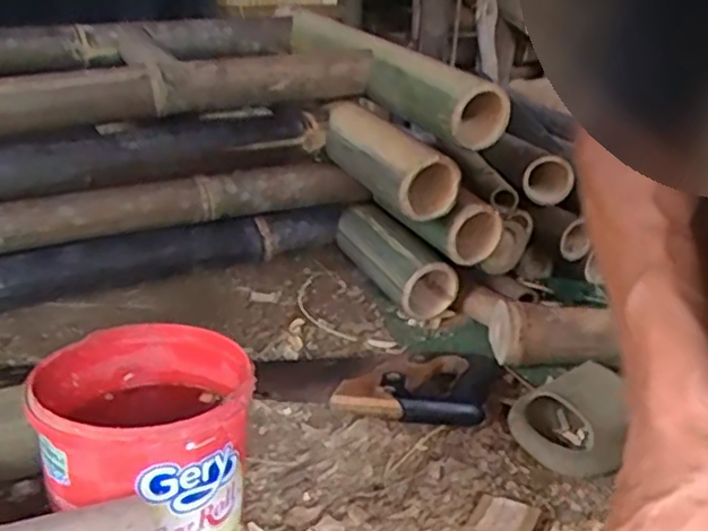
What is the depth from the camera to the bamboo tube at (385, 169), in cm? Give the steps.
Edge pixels: (328, 128), (455, 202)
Actual size parallel to the image plane ≈ 17.3 cm
Size in pixels = √((455 - 328)² + (202 - 128)²) = 147 px
Focal length ≈ 720 px
Distance = focal length × actual size / size in pixels = 720 × 17.3 / 147 = 84.7 cm
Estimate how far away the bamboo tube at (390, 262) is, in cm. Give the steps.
Edge pixels: (343, 211), (447, 308)
Actual size parallel to the image plane ≈ 18.0 cm
Size in pixels = √((447 - 343)² + (308 - 211)²) = 142 px
Distance = focal length × actual size / size in pixels = 720 × 18.0 / 142 = 91.3 cm
